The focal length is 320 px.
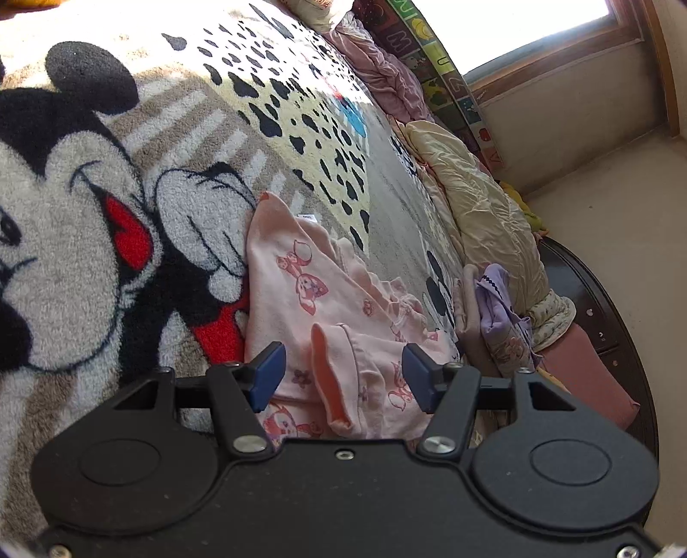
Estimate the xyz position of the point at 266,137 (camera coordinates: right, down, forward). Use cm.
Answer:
(-6.8, -12.0, 25.3)

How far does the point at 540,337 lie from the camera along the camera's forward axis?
3.401 feet

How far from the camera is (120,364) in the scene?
92 millimetres

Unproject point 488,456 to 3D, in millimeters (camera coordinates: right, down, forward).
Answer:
(29, 36, 52)

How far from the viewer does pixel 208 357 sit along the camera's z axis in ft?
0.422

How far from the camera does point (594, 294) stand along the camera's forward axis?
45.54 inches

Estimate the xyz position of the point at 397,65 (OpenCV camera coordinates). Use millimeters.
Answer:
(226, -909, 1151)

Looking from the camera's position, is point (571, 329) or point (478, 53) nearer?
point (571, 329)

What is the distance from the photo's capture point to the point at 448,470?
51 millimetres

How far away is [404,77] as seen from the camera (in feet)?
3.764

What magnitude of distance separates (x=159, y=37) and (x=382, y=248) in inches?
12.98

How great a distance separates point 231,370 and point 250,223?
11.5cm

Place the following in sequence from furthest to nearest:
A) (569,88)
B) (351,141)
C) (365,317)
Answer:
(569,88) > (351,141) > (365,317)

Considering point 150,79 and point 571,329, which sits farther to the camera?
point 571,329

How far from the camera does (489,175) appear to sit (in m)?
1.172

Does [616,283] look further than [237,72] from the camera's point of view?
Yes

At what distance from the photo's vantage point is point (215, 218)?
0.166 m

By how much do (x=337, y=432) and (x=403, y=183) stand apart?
626 mm

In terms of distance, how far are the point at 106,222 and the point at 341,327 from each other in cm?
14.6

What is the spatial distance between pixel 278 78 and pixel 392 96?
0.935m

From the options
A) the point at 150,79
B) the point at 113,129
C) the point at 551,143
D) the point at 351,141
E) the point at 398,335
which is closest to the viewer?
the point at 113,129

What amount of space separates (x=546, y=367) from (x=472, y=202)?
66.6 cm

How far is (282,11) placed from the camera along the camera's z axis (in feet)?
1.921
